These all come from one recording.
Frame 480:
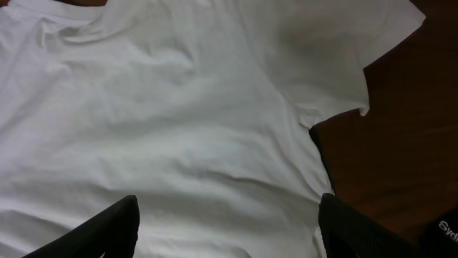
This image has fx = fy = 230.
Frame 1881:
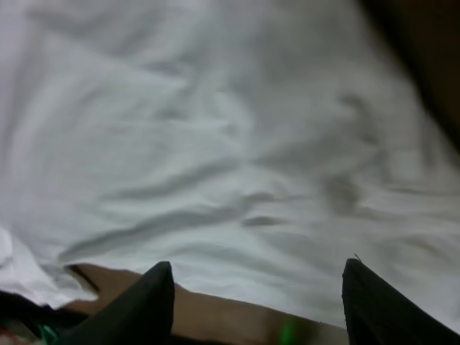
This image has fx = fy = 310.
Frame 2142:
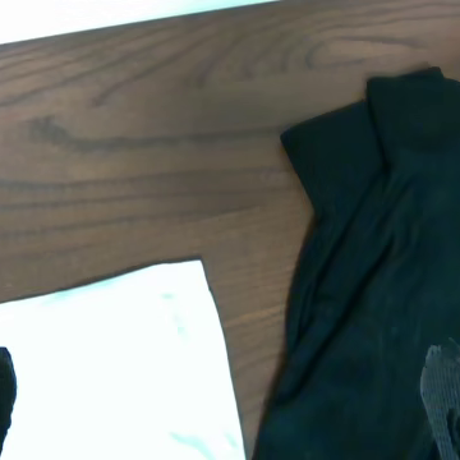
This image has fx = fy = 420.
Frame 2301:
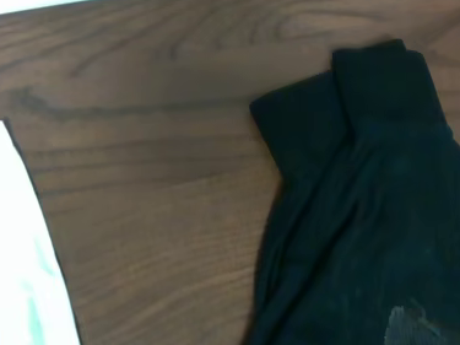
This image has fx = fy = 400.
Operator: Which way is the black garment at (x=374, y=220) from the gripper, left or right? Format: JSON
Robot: {"estimate": "right"}
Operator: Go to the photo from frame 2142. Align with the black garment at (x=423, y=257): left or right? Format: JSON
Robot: {"estimate": "right"}
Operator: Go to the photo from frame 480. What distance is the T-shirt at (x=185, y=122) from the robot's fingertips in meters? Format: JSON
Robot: {"estimate_m": 0.184}
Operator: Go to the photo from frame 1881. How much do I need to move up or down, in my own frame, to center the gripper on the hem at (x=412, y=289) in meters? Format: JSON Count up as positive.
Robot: {"up_m": -0.110}
